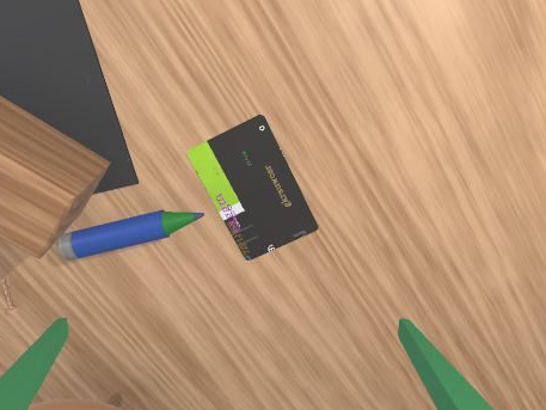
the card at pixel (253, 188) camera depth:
29 cm
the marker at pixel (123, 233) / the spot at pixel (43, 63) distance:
11 cm
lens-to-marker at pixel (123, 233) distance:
28 cm
